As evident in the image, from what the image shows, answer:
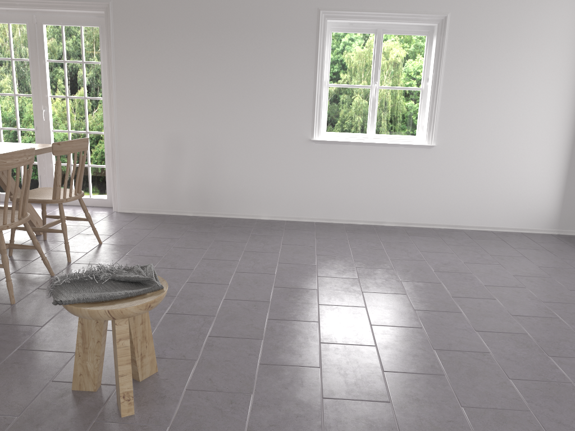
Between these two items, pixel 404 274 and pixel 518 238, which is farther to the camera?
pixel 518 238

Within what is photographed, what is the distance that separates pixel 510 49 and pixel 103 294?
4405mm

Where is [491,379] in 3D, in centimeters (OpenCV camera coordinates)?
(98, 79, 240)

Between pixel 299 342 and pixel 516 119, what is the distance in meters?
3.52

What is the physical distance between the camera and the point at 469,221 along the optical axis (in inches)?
203

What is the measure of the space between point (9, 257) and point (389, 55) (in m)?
3.88

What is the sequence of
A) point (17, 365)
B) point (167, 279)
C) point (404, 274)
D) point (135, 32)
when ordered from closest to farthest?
point (17, 365) → point (167, 279) → point (404, 274) → point (135, 32)

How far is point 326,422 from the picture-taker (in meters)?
2.03

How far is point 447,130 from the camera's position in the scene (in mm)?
4951

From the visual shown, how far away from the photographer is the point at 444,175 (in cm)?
506

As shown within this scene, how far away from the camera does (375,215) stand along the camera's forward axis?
5.19 m

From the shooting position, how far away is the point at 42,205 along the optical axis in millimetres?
4119

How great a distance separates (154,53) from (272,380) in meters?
3.72

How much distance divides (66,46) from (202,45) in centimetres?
148

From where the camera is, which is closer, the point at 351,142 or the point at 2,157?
the point at 2,157

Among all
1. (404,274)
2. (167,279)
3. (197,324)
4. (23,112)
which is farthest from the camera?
(23,112)

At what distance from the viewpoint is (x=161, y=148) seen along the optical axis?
512cm

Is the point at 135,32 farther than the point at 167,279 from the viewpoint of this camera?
Yes

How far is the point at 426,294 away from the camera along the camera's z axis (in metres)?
3.40

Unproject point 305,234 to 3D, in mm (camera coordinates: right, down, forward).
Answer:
(173, 184, 4731)

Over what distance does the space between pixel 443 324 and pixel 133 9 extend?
403 cm

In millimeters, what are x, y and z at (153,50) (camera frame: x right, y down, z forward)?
(-1316, -1620, 4894)

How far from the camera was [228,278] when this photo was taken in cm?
355
